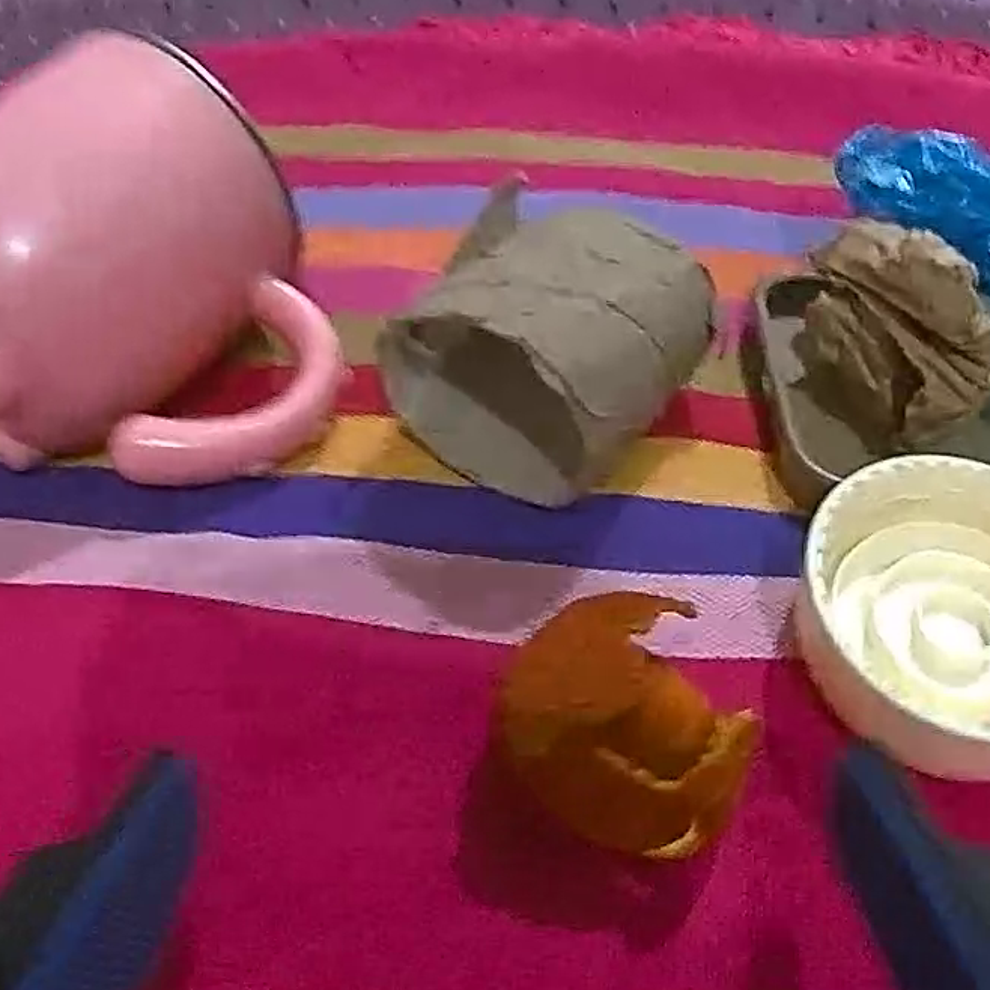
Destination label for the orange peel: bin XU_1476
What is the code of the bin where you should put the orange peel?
XU_1476
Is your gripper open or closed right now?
It is open
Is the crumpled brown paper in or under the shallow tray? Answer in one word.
In
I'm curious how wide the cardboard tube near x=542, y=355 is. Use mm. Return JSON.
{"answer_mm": 63}
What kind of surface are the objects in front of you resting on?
They are resting on a bright pink cloth with colourful stripes.
